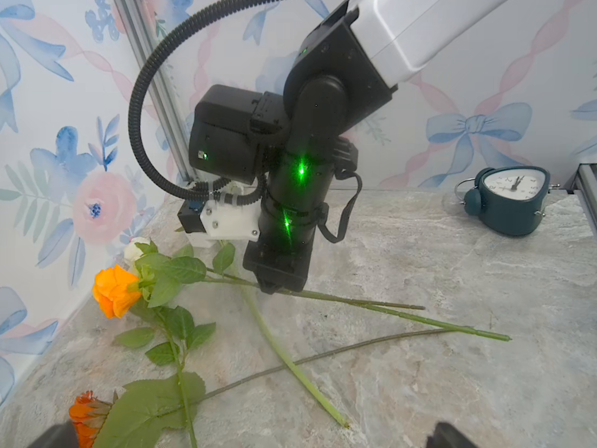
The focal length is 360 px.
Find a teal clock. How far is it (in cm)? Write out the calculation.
Position in the image: (506, 197)
Endpoints: (506, 168), (506, 234)
Apparent span = 234 - 168 = 66 px
Actual span ≈ 9.0 cm
Depth = focal length × actual span / apparent span = 360 × 9.0 / 66 = 49.1 cm
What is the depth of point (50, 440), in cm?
8.3
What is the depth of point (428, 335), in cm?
41.9
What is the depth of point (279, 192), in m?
0.325
